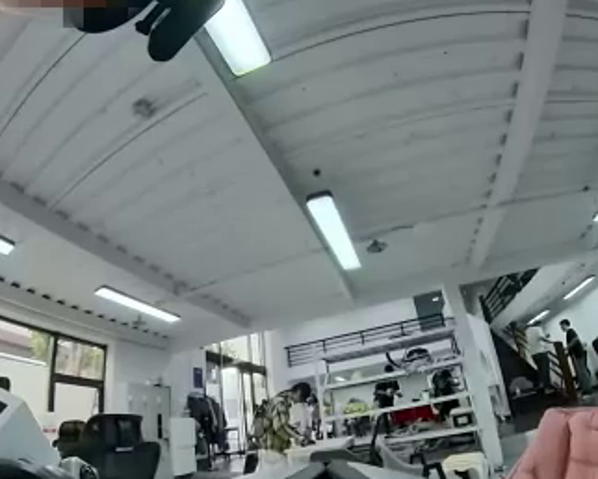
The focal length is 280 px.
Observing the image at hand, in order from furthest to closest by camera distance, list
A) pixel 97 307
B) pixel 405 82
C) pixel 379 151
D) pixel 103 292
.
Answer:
pixel 97 307
pixel 103 292
pixel 379 151
pixel 405 82

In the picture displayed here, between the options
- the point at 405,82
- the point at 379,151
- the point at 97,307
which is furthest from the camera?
the point at 97,307

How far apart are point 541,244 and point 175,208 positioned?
4.734 meters

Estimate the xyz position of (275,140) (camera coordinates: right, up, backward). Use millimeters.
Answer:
(-176, 748, -2185)

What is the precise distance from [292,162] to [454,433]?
3.327 metres

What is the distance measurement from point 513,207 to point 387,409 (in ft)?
9.640

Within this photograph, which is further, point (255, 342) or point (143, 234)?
point (255, 342)

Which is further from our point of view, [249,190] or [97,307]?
[97,307]

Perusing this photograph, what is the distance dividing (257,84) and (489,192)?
2417 millimetres

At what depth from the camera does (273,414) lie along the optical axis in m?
2.381

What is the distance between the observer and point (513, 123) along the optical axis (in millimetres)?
1970

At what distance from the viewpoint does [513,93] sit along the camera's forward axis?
1.805 m

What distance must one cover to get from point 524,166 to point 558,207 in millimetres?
1081

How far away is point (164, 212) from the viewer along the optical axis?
252.4cm

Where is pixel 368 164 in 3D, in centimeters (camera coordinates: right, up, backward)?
(57.4, 65.3, -241.8)

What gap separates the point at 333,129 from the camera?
2.140 m

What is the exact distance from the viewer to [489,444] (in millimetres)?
2310

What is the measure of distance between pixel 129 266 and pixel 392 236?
2.989 meters

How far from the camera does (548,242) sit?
3373 millimetres

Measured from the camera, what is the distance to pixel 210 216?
2.621 metres

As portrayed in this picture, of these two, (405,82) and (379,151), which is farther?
(379,151)

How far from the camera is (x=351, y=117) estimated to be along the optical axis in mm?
2071

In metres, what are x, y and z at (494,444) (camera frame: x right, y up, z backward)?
(2.388, -2.325, -2.287)
